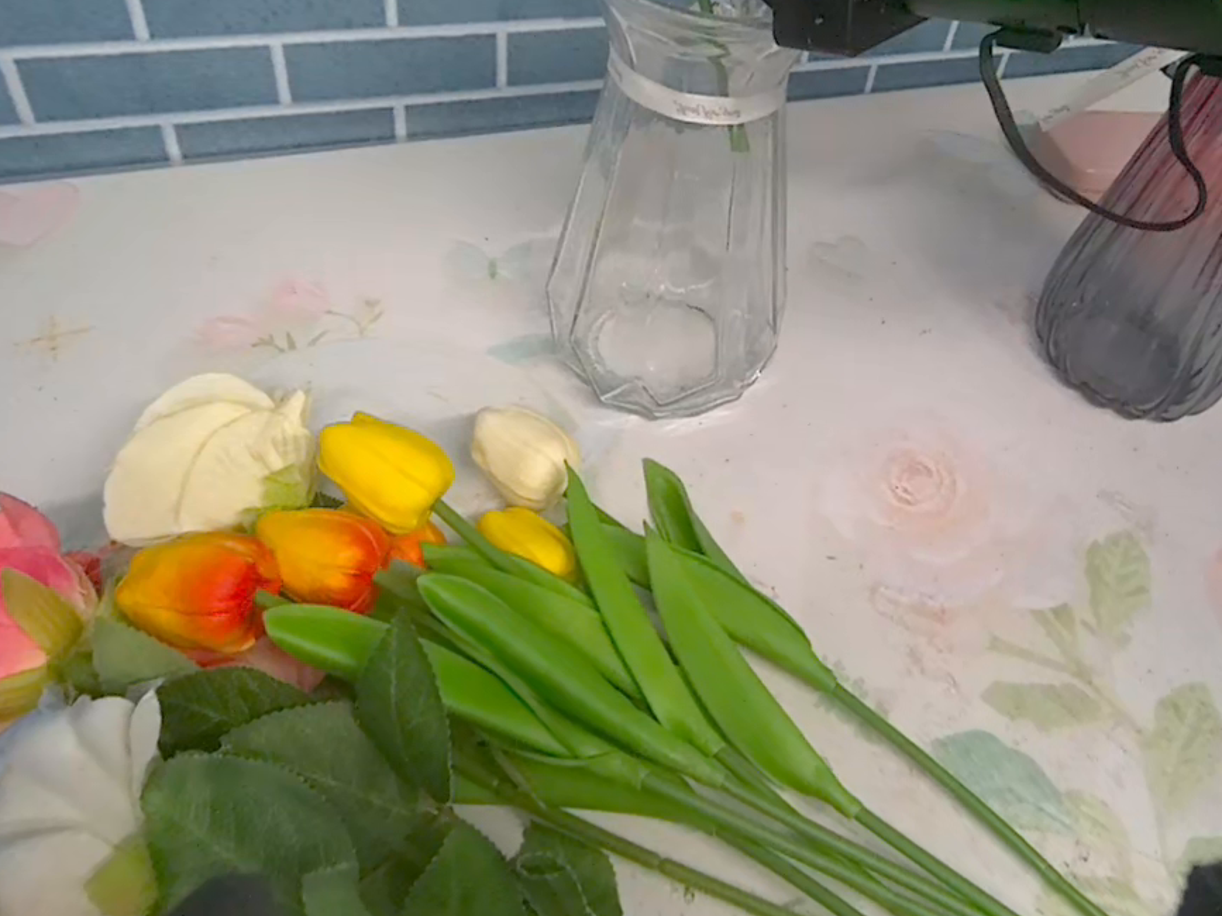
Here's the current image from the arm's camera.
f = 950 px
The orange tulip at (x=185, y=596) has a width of 1.6 inches.
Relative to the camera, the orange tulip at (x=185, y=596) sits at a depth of 10.9 inches.
